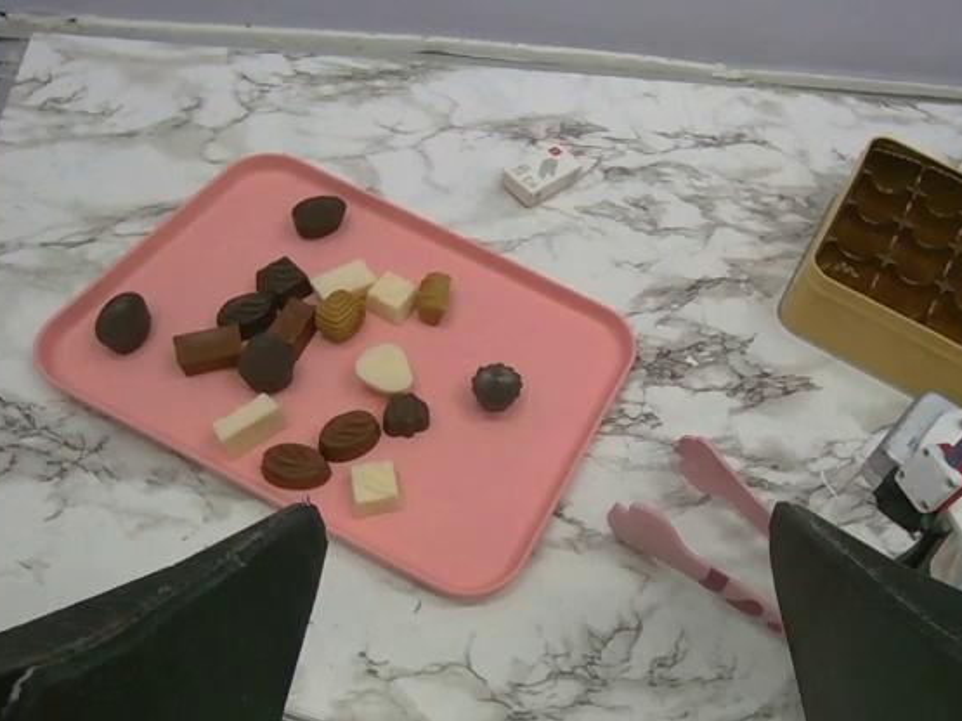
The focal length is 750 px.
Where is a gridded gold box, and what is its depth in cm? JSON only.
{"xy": [897, 330], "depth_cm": 49.5}
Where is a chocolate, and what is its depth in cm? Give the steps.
Pixel: (267, 361)
Edge pixels: (255, 390), (280, 339)
Span in pixels = √((280 − 255)² + (390 − 339)²) = 57 px
Actual span ≈ 3.3 cm
Distance from the camera = focal length × actual span / span in pixels = 750 × 3.3 / 57 = 43.4 cm
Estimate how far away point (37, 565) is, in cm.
37.1
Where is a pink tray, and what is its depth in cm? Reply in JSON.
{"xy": [534, 373], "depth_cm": 47.9}
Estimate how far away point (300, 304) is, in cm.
45.5
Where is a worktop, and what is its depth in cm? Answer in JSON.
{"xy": [706, 208], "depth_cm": 59.0}
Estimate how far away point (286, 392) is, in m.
0.44
